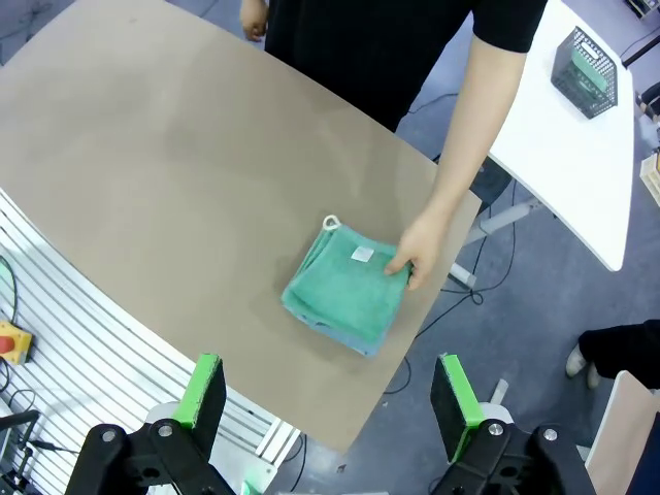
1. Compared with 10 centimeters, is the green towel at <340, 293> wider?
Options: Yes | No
Yes
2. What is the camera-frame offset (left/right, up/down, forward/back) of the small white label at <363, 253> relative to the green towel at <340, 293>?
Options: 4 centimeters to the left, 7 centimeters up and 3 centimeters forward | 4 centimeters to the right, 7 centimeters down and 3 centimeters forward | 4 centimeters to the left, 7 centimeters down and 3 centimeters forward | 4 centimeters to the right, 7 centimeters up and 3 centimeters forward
4 centimeters to the right, 7 centimeters up and 3 centimeters forward
